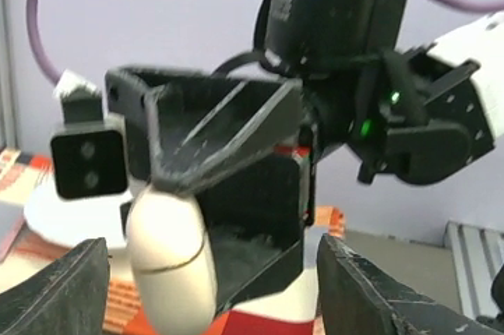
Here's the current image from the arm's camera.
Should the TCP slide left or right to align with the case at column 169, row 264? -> left
